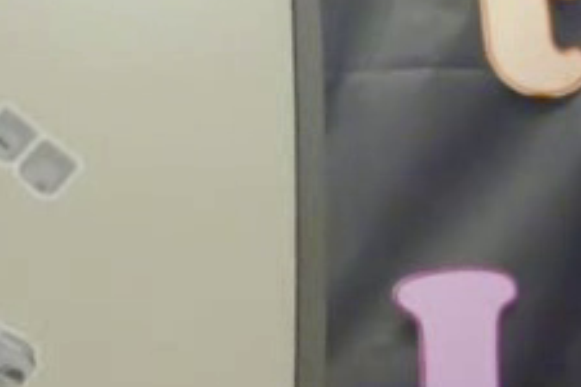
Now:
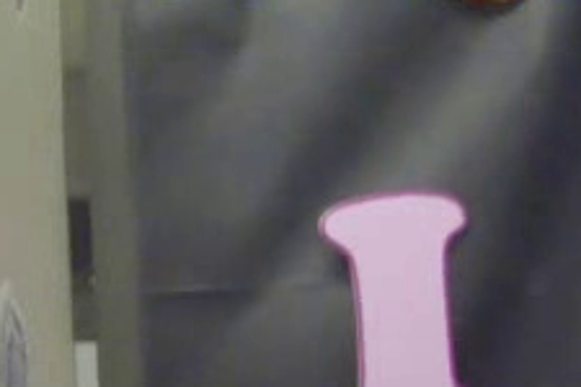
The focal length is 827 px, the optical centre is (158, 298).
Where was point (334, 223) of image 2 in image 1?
[406, 293]
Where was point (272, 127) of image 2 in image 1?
[354, 206]
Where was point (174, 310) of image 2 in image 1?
hidden
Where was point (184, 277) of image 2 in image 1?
hidden
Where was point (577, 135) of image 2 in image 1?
out of view
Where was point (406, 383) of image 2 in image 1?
out of view
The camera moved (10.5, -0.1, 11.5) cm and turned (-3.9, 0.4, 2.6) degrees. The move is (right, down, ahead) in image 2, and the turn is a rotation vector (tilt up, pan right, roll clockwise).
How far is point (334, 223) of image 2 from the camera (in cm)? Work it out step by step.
Same point in image 1: (406, 293)
Lens distortion: too large to triangulate
Estimated depth ~ 85.3 cm
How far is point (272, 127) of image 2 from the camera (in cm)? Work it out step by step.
Same point in image 1: (354, 206)
Lens distortion: too large to triangulate
Estimated depth ~ 85.8 cm
